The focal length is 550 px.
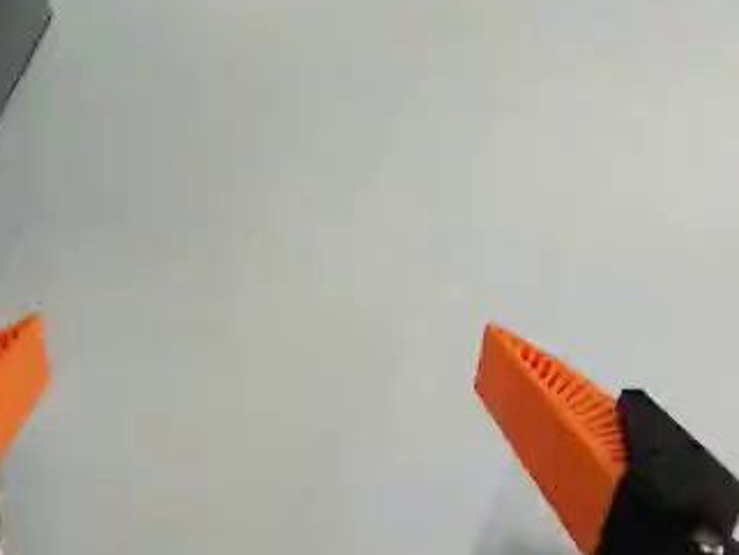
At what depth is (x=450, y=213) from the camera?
116.5 centimetres

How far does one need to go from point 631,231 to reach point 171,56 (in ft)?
3.687

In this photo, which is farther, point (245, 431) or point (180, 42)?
point (245, 431)

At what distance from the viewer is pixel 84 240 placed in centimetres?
80.4

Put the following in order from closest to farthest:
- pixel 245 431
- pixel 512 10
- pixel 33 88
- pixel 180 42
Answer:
pixel 33 88, pixel 180 42, pixel 245 431, pixel 512 10

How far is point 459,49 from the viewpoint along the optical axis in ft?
3.738

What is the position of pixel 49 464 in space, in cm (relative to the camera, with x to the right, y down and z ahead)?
(-49.4, 29.0, 81.2)

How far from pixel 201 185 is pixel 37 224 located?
10.53 inches

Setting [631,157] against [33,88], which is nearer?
[33,88]

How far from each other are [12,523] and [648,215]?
145.5 cm

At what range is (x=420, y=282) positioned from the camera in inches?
45.00

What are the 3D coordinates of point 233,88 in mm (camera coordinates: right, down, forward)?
(-236, -329, 909)

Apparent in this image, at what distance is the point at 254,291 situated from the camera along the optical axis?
0.965 metres

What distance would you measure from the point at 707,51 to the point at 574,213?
618 millimetres

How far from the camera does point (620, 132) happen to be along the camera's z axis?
4.539 ft

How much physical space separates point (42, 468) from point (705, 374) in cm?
154.1

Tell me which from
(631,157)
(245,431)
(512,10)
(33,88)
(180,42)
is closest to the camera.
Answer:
(33,88)

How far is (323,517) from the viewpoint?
107.9 centimetres

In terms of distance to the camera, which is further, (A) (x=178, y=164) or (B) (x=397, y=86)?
(B) (x=397, y=86)

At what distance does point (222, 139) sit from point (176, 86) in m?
0.118

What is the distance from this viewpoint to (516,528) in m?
1.327

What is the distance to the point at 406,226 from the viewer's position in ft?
3.657

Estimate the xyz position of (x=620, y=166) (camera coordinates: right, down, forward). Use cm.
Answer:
(56.9, -26.4, 139.2)
